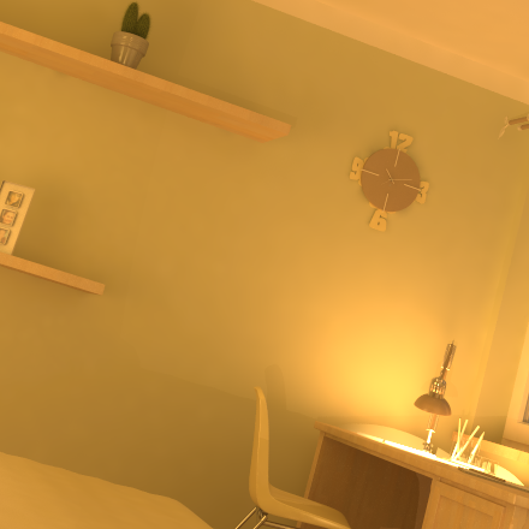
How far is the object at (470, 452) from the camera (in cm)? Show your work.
Edges: (450, 464), (493, 464)
Real size ≈ 16.8 cm
Apparent size = 493 - 450 = 43 px
Focal length ≈ 1070 px
Depth = focal length * real size / apparent size = 1070 * 16.8 / 43 = 418.0 cm
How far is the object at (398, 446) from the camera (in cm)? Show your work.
Edges: (359, 433), (438, 457)
Real size ≈ 31.9 cm
Apparent size = sqrt((438 - 359)^2 + (457 - 433)^2) = 83 px
Depth = focal length * real size / apparent size = 1070 * 31.9 / 83 = 411.2 cm
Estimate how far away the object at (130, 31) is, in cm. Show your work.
Edges: (136, 2), (113, 61)
Real size ≈ 24.6 cm
Apparent size = sqrt((136 - 113)^2 + (61 - 2)^2) = 63 px
Depth = focal length * real size / apparent size = 1070 * 24.6 / 63 = 417.8 cm
